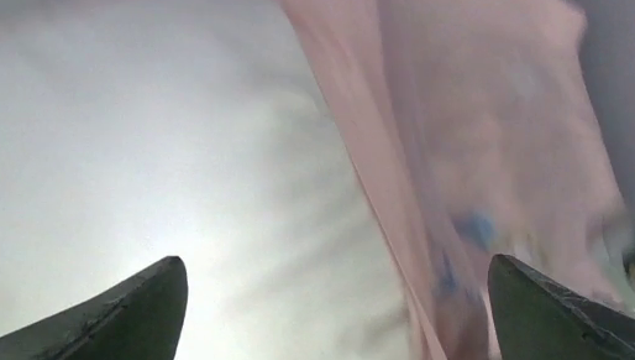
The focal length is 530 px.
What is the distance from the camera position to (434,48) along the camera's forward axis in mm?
565

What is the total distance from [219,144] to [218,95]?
0.024m

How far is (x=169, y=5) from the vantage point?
272 millimetres

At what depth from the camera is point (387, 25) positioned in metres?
0.537

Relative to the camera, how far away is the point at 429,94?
0.552m

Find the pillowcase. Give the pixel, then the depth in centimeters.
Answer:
[487, 90], 58.3 centimeters

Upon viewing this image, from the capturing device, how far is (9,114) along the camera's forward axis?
24.6cm

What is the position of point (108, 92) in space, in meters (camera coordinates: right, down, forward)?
(-0.097, -0.041, 0.254)

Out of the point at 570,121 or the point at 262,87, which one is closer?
the point at 262,87

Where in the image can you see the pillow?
(66, 178)

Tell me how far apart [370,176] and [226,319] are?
107 millimetres

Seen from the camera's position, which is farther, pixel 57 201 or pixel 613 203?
pixel 613 203

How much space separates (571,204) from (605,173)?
88 mm

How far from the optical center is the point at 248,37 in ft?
0.908

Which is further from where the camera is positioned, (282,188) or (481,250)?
(481,250)

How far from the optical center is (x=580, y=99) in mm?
670

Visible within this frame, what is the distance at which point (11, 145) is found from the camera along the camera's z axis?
9.54 inches

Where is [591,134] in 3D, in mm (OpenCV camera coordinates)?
(351, -58, 663)

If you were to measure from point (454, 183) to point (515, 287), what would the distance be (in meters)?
0.428
